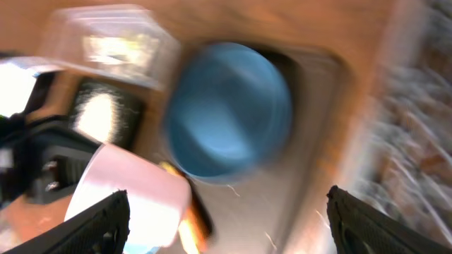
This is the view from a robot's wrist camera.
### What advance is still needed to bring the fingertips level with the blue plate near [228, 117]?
28 cm

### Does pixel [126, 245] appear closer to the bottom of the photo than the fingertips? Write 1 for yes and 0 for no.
1

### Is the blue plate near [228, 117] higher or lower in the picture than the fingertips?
higher

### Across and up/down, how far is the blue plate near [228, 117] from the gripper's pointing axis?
right by 1 cm, down by 7 cm

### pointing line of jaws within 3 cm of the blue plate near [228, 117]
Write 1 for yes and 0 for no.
0

